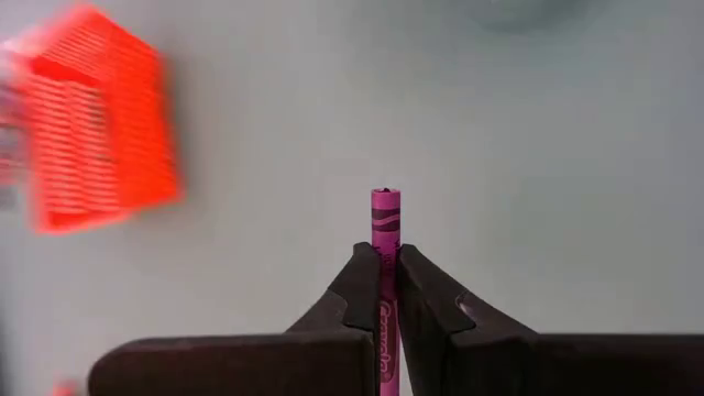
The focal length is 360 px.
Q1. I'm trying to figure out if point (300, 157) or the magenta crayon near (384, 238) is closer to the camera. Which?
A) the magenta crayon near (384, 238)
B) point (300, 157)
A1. A

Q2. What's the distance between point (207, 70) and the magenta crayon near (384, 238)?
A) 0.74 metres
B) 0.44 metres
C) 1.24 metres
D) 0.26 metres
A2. D

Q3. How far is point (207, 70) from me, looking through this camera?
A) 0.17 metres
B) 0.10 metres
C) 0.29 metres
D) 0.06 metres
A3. C

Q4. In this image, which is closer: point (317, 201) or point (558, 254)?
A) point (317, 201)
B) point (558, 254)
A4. B

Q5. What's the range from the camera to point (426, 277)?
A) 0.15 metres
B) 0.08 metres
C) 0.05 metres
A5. B

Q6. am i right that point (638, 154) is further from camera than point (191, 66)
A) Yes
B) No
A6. B

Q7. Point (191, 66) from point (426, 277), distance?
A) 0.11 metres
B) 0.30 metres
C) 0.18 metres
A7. B

